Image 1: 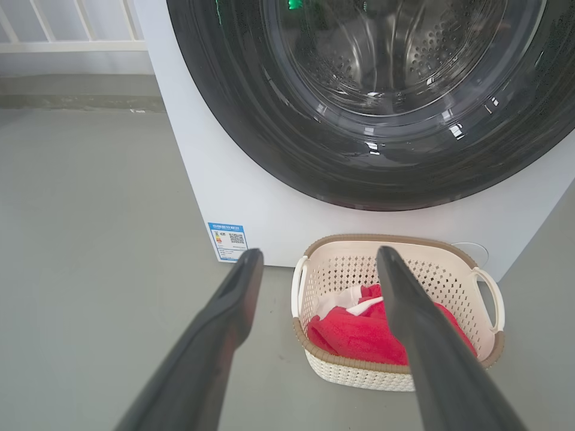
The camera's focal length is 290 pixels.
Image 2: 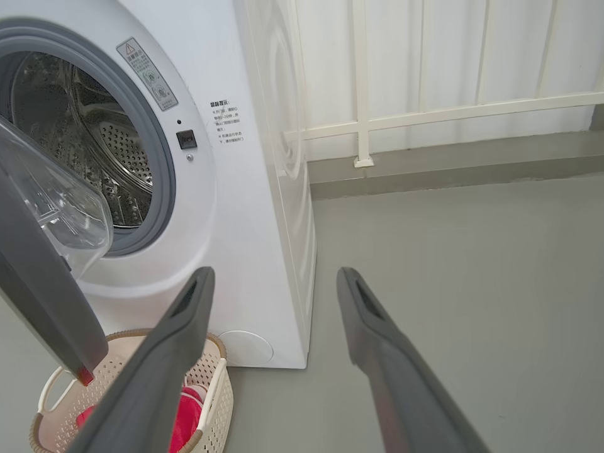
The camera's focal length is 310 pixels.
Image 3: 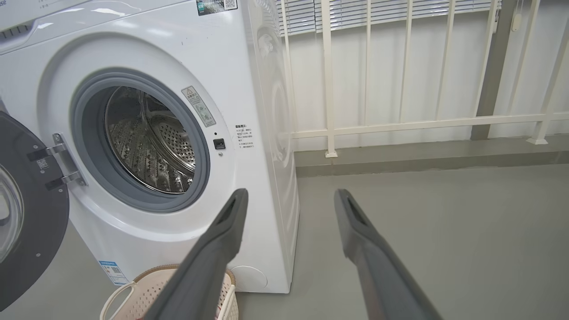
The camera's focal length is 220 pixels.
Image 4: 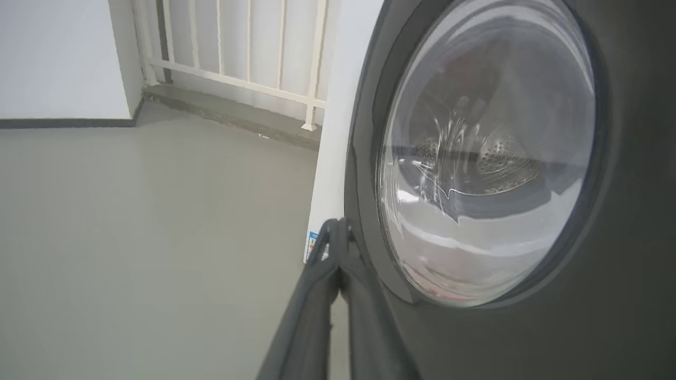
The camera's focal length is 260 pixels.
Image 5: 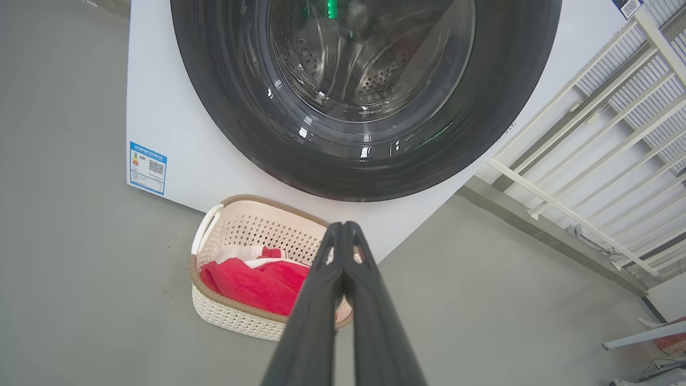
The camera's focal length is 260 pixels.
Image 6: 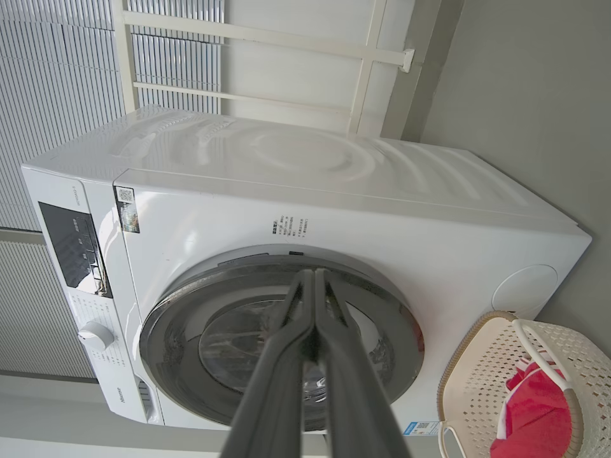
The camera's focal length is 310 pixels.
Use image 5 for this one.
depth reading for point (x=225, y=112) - 0.407 metres
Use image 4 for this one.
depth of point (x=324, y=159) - 0.560 metres
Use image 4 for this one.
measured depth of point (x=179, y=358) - 0.489 metres
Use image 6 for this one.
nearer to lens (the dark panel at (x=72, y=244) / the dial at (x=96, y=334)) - The dark panel
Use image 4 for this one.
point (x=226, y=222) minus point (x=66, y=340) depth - 0.386 metres
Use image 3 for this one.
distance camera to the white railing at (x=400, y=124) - 1.319 metres
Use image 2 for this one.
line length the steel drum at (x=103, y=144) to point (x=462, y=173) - 1.223 metres
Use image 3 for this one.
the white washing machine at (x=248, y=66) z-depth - 0.389 metres
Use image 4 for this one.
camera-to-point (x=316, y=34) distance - 1.151 metres
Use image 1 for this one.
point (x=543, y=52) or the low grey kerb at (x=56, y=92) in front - Point (x=543, y=52)
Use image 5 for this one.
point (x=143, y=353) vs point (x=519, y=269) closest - Point (x=143, y=353)
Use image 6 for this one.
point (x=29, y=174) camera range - 0.423 metres
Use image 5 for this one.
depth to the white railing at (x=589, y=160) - 1.425 metres
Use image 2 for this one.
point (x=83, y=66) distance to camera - 0.362 metres
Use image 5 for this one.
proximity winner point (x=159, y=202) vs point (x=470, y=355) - Point (x=159, y=202)
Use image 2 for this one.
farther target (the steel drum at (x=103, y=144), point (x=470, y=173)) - Point (x=470, y=173)
